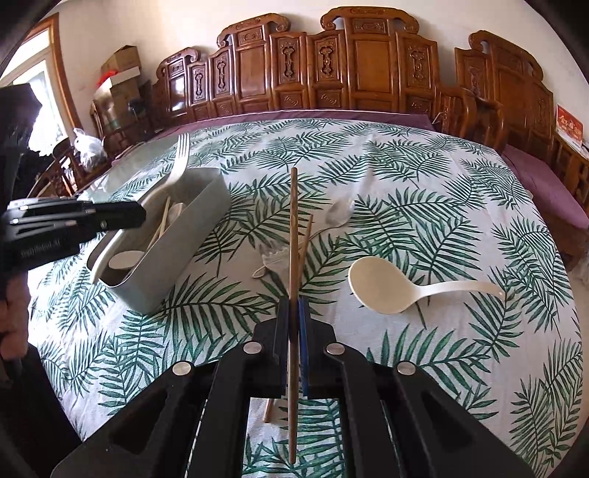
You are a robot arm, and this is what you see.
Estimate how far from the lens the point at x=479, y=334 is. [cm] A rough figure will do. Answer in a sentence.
In this image, the depth of the point at x=479, y=334 is roughly 14 centimeters.
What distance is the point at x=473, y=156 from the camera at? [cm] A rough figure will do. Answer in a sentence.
The point at x=473, y=156 appears at a camera distance of 35 centimeters.
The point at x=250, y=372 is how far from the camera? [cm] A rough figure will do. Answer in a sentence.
Looking through the camera, the point at x=250, y=372 is about 7 centimeters away.
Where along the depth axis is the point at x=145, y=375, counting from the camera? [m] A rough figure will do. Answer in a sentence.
The point at x=145, y=375 appears at a camera distance of 0.15 meters.
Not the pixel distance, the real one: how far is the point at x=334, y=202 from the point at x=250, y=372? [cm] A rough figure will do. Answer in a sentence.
A straight line from the point at x=334, y=202 to the point at x=250, y=372 would be 25 centimeters long.
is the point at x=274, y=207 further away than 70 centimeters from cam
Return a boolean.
false
